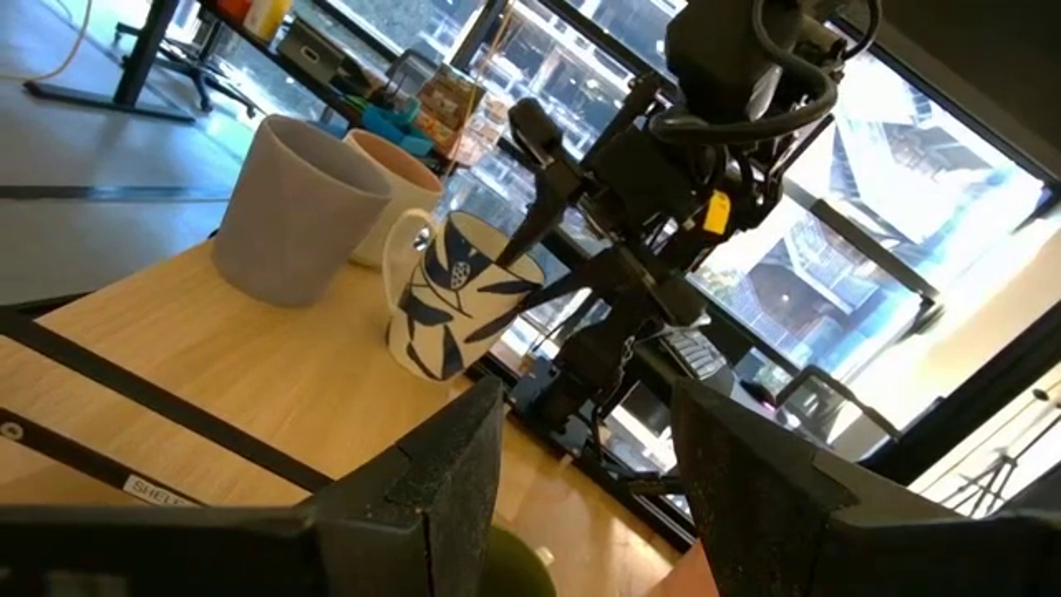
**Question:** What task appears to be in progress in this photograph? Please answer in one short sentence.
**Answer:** A robot arm appears to be handling a patterned mug at a wooden table.

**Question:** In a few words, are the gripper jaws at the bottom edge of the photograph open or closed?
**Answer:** They are open.

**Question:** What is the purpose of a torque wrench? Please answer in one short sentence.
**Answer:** A torque wrench is used to tighten a fastener to a specified torque.

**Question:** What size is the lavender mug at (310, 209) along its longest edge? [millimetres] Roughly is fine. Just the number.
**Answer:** 118

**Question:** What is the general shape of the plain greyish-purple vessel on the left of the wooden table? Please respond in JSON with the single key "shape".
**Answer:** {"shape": "tapered cylinder"}

